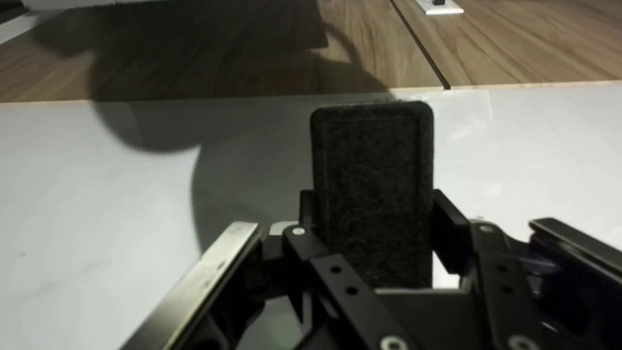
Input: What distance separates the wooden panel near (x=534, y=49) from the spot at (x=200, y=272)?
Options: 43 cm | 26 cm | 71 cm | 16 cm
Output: 71 cm
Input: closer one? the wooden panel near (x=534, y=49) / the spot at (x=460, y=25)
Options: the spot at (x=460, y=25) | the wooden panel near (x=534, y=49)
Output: the wooden panel near (x=534, y=49)
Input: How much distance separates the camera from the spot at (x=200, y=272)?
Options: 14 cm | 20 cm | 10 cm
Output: 10 cm
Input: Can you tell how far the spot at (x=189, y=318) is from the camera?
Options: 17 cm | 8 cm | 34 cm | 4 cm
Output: 8 cm
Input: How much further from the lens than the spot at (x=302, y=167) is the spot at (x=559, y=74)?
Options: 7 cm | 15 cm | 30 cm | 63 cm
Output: 15 cm
